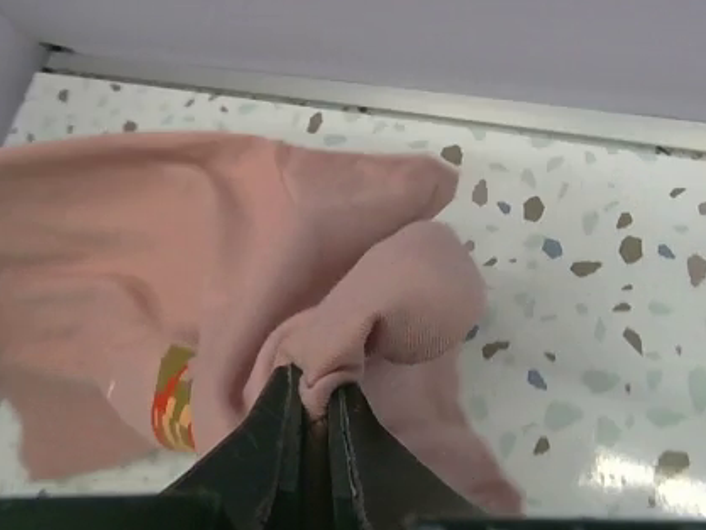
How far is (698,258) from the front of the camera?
16.84 inches

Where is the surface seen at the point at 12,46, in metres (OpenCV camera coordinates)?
(-0.388, -0.249, 0.751)

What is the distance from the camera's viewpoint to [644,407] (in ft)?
1.351

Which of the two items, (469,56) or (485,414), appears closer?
(485,414)

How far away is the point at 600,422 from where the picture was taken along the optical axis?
0.418m

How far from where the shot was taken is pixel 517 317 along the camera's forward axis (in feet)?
1.502

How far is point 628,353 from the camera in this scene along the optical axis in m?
0.424

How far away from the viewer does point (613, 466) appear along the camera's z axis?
16.01 inches

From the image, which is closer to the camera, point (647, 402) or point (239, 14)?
point (647, 402)

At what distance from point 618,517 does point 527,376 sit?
42.6 cm

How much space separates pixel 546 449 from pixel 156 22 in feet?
1.622

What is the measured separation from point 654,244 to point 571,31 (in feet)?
0.478

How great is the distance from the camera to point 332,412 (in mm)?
114

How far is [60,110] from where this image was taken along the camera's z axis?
2.309ft

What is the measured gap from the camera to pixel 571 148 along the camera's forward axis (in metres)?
0.482

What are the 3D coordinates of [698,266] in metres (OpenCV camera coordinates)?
(0.217, 0.001, 0.426)

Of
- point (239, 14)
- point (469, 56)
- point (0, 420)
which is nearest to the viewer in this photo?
point (469, 56)

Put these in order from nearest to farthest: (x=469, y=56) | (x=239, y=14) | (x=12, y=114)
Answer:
(x=469, y=56), (x=239, y=14), (x=12, y=114)

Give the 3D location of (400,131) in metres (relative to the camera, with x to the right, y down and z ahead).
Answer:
(0.037, -0.106, 0.539)

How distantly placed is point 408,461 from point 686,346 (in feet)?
1.243

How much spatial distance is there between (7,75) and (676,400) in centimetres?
74.9

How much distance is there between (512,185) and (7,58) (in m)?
0.598
